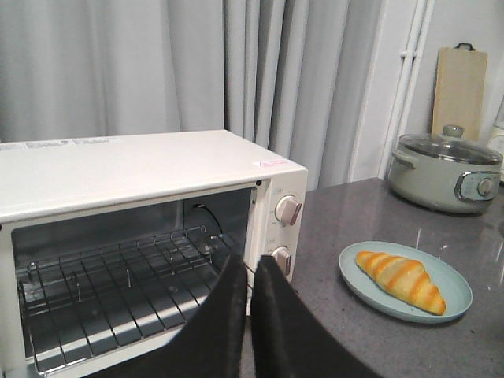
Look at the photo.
### Please, the length of the bread, in inches?
5.5

### Grasp planning: width of the bread, in inches?
2.4

